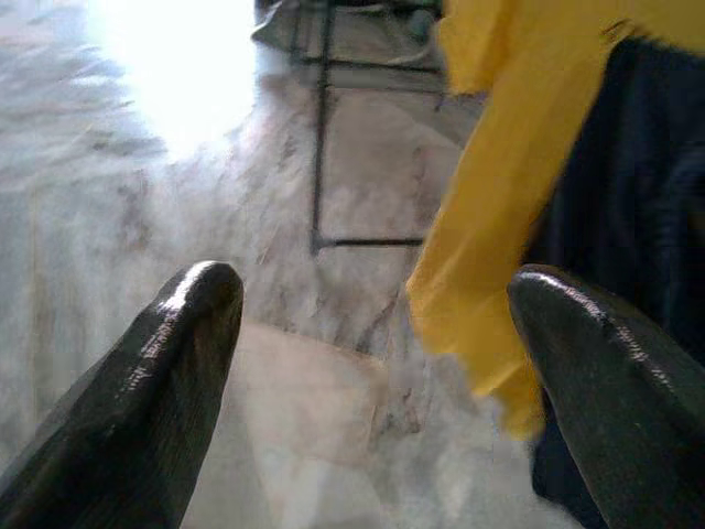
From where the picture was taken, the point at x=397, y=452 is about 772 mm away.
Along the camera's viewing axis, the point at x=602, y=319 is 72 mm out.
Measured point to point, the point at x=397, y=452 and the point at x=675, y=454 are 773 mm apart.
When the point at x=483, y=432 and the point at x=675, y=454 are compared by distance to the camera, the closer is the point at x=675, y=454.
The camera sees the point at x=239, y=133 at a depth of 1193 mm.
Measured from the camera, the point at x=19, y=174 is 971 mm away.
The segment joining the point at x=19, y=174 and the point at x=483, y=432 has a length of 1103 mm.
